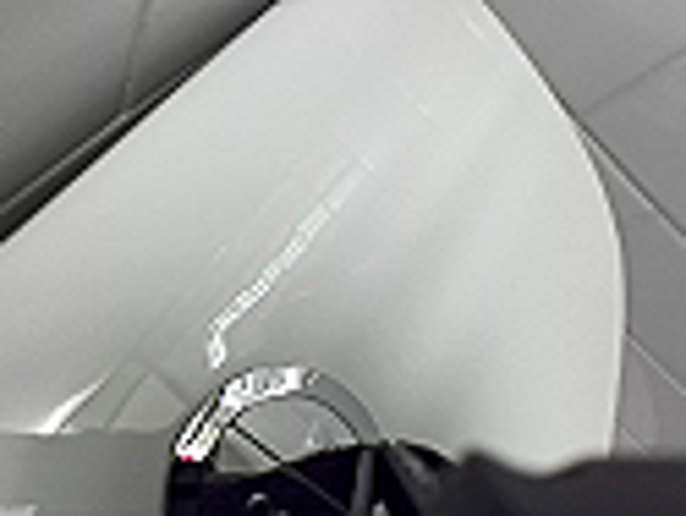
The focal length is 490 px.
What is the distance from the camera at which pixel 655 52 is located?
29.1 cm

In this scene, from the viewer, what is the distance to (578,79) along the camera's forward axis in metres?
0.320

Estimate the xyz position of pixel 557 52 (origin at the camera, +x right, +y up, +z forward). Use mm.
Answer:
(132, 127, 317)

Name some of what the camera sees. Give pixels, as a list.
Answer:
- flush button [249,387]

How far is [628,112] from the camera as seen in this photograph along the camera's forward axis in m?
0.316

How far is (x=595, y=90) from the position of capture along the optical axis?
0.318 meters

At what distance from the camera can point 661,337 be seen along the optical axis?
1.304ft

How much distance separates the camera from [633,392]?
44.9 centimetres

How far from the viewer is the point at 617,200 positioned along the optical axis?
35.2 centimetres

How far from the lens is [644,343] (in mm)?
410

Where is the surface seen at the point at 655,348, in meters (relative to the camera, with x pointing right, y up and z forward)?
(0.249, -0.073, 0.408)
